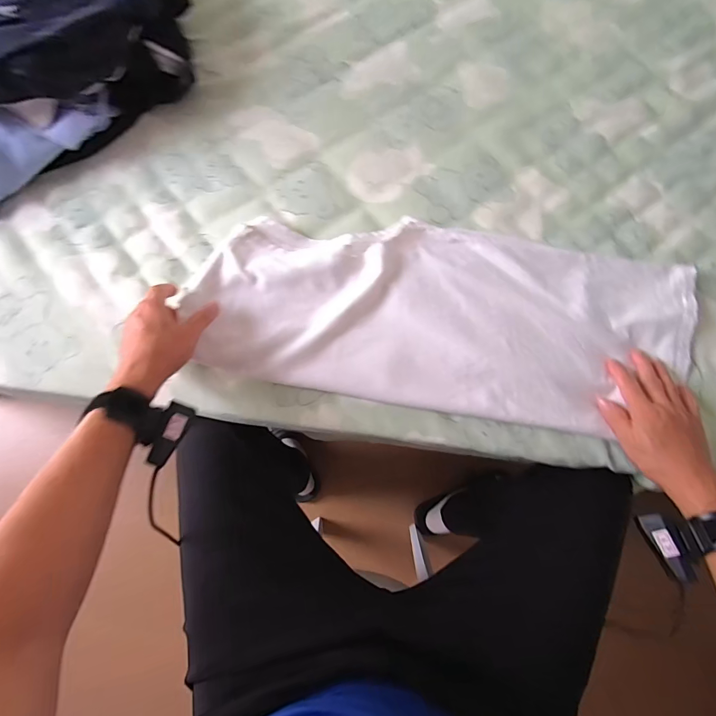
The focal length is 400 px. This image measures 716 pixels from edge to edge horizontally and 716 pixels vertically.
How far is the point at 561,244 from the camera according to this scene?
0.586 m

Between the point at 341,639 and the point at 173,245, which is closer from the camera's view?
the point at 341,639

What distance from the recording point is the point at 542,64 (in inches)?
26.77

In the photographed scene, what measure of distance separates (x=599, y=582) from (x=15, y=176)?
99.6 cm

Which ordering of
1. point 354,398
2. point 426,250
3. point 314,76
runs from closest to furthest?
point 354,398, point 426,250, point 314,76

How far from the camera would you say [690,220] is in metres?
0.600

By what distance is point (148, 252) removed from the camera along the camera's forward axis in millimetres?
588

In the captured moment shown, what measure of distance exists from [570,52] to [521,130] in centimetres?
18.4

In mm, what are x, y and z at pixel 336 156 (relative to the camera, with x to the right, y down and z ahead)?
(-34, -311, 625)

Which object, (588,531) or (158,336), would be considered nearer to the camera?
(158,336)

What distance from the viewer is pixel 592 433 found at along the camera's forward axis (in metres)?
0.522

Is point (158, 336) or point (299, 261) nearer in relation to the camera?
point (158, 336)

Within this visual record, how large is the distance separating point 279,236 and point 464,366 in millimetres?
320

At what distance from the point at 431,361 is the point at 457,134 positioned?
1.246 ft

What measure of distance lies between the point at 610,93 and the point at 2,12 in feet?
2.881

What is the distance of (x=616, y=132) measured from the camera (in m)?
0.639

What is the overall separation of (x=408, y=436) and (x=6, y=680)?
411 mm

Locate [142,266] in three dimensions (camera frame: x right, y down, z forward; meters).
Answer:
(-0.311, -0.131, 0.584)

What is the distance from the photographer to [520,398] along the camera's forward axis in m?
0.523

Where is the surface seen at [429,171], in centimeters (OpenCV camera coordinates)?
(11.1, -28.9, 62.8)

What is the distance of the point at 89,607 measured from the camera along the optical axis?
2.428 feet

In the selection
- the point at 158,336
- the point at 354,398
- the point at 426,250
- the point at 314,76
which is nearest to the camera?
the point at 158,336

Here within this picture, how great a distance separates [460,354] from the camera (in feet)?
1.768
